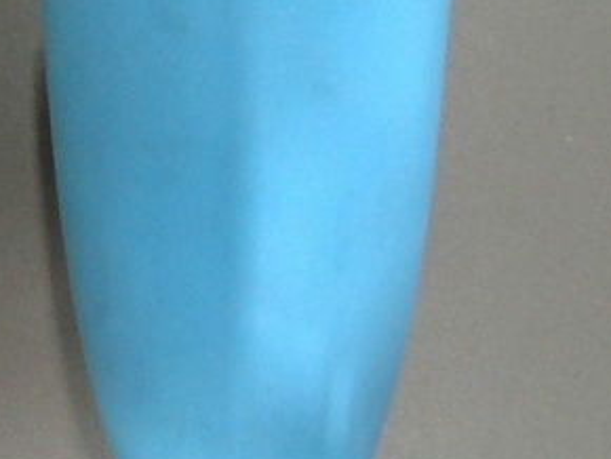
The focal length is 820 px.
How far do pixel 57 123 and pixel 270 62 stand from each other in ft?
0.146

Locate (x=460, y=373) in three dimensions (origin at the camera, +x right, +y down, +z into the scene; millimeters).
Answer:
(37, 35, 206)

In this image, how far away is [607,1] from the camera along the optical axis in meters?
0.211

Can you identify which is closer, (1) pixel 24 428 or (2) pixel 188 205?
(2) pixel 188 205

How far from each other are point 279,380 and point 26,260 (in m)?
0.080

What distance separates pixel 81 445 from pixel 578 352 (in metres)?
0.124

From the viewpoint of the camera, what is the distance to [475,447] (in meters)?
0.207

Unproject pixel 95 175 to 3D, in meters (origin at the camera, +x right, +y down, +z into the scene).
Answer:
(-0.037, -0.009, 0.139)

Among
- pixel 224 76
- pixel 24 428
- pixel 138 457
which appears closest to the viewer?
pixel 224 76

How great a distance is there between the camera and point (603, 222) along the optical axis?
0.211m

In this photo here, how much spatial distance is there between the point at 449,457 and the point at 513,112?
86 mm

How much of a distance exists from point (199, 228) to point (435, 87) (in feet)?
0.193

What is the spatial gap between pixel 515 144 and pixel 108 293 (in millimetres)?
112

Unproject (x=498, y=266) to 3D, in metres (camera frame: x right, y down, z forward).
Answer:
(0.047, 0.009, 0.208)

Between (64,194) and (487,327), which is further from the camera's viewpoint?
(487,327)

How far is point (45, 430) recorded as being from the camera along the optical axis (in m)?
0.189

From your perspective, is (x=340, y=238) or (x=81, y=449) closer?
(x=340, y=238)

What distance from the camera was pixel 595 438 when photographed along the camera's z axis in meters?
0.213

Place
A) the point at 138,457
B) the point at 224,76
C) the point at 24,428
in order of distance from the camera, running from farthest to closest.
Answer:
the point at 24,428, the point at 138,457, the point at 224,76

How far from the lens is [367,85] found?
13.8 cm

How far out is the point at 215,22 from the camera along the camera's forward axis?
0.127 meters

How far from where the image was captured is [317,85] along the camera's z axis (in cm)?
13.3

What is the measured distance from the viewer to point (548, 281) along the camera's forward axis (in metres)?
0.210
